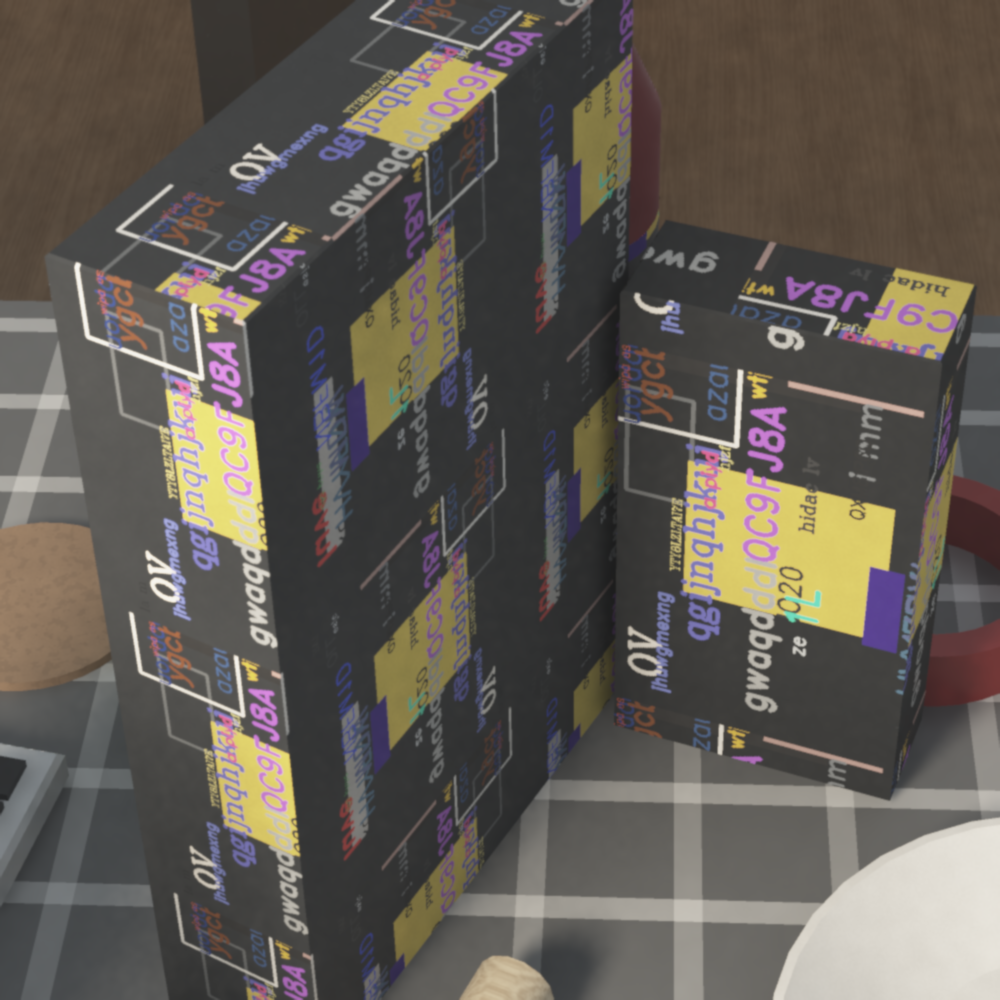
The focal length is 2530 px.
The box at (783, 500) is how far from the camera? roughly 30.6 inches
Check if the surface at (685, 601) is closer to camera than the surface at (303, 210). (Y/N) N
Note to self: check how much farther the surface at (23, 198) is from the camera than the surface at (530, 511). roughly 68.8 inches
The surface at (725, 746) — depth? roughly 33.7 inches
